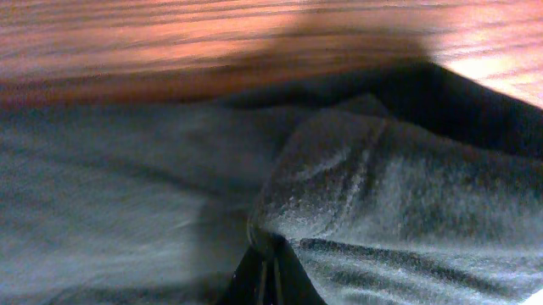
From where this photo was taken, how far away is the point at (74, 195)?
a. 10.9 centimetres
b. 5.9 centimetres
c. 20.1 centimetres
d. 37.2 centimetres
a
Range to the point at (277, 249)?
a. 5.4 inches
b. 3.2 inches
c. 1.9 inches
b
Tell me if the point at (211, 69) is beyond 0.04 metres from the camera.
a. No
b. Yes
b
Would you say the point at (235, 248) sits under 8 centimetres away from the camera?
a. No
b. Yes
a
